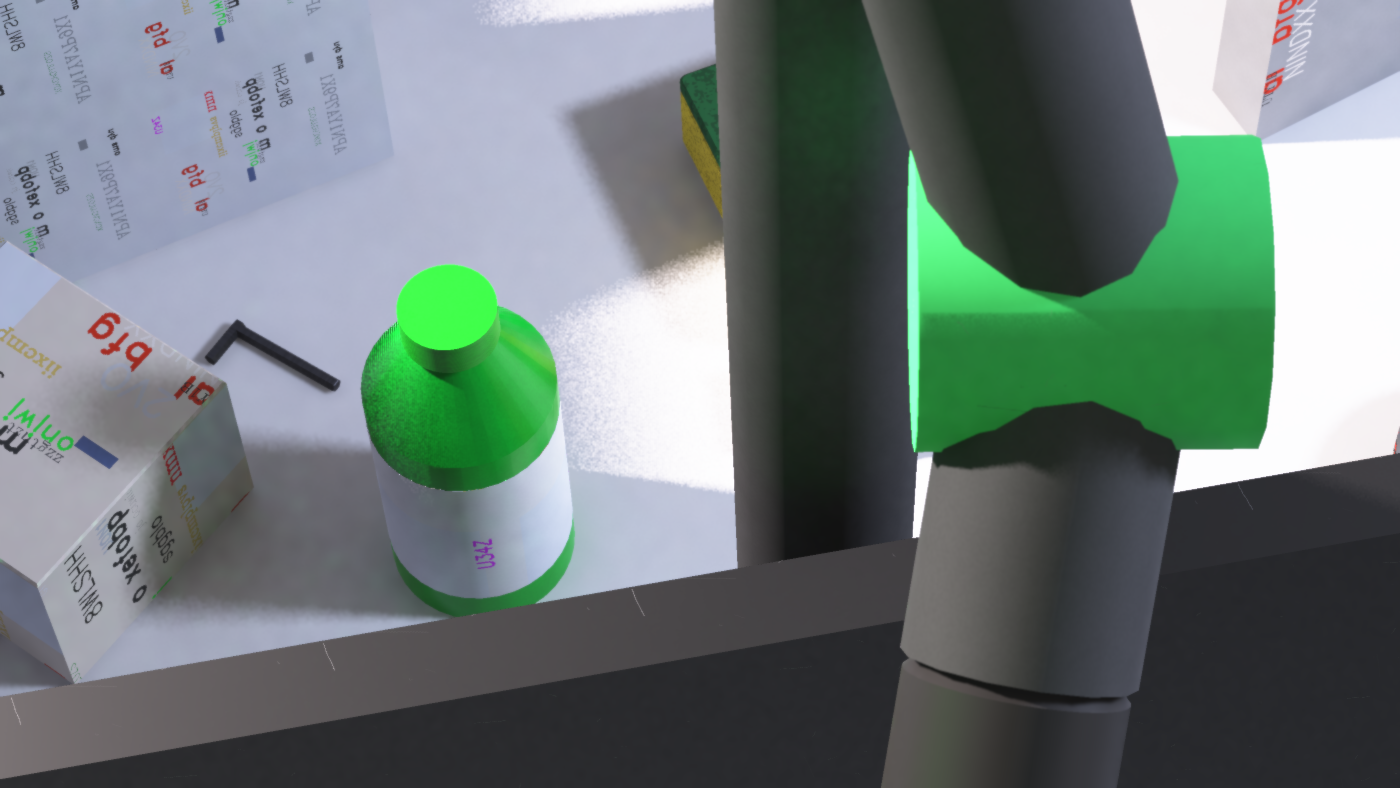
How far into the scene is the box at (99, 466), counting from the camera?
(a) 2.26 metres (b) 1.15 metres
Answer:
b
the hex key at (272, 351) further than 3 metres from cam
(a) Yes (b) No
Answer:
b
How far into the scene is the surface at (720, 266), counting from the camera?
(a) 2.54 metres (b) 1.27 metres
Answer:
b
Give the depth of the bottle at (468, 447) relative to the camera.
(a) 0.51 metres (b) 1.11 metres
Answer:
b
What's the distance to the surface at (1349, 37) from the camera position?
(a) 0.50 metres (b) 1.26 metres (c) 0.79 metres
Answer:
b
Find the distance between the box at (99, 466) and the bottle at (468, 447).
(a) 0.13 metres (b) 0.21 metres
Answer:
a
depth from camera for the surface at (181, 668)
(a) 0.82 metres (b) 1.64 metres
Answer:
a
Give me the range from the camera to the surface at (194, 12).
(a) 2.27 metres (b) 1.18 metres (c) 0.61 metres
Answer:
b
